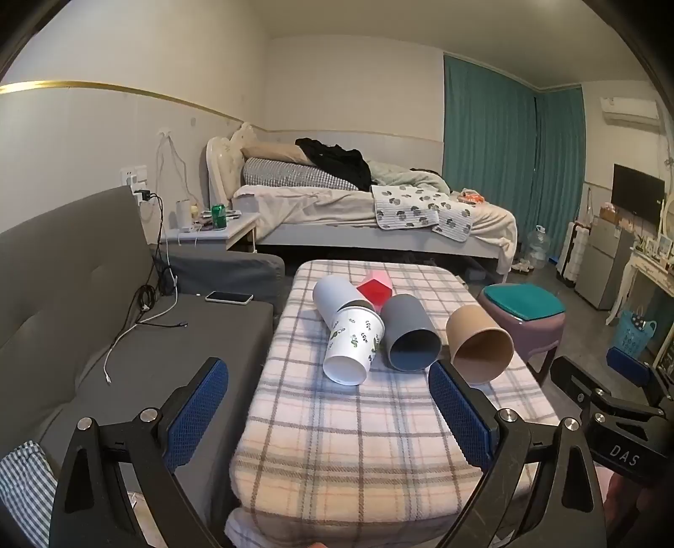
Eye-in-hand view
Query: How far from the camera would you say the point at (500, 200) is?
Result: Approximately 275.6 centimeters.
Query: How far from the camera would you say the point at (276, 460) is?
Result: Approximately 20.1 centimeters.
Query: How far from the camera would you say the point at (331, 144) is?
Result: Approximately 262.1 centimeters.
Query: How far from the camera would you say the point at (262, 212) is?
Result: Approximately 150.1 centimeters.
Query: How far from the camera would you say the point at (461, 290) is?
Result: Approximately 53.5 centimeters.
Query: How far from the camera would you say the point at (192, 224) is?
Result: Approximately 113.3 centimeters.
